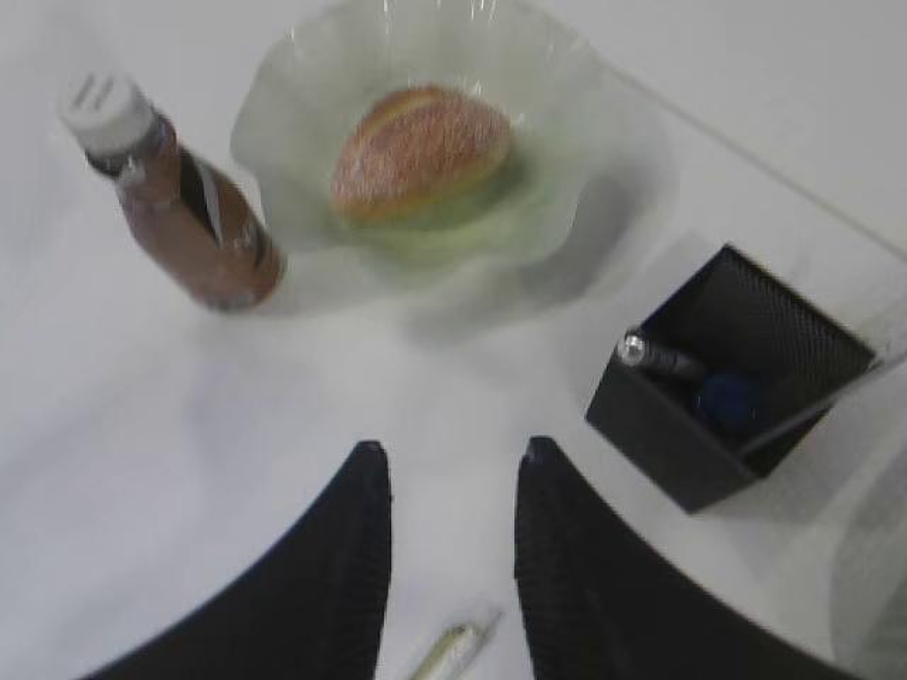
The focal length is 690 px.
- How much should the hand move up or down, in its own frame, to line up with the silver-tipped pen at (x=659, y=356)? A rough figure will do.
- down by 0.06 meters
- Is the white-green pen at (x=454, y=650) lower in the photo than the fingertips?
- yes
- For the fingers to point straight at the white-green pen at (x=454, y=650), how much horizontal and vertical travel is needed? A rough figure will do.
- right by 0.00 meters; down by 0.20 meters
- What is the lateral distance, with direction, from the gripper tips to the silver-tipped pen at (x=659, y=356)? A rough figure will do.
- right by 0.09 meters
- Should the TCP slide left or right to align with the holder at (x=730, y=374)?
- right
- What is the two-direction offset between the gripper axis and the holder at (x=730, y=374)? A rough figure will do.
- right by 0.15 meters; down by 0.10 meters
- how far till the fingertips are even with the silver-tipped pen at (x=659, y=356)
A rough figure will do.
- ~0.14 meters
